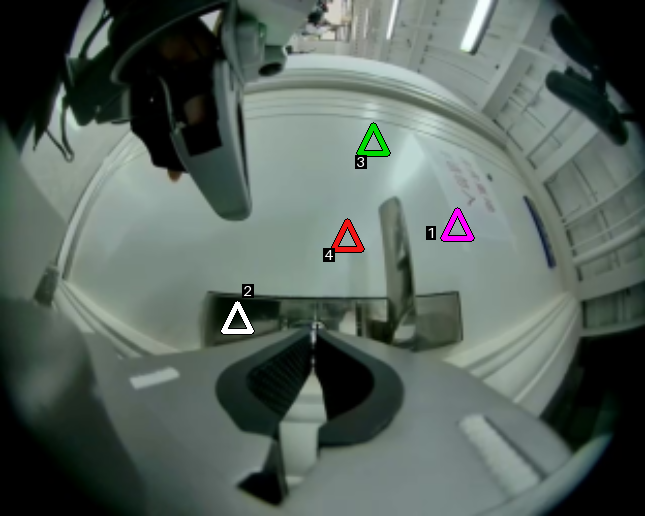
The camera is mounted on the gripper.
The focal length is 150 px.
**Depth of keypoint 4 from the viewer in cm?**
19.4 centimeters

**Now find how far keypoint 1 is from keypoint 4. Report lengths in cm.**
21.2 centimeters

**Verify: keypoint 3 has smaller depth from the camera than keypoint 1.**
No

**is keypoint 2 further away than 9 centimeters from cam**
Yes

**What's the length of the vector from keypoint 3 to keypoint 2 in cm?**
40.5 centimeters

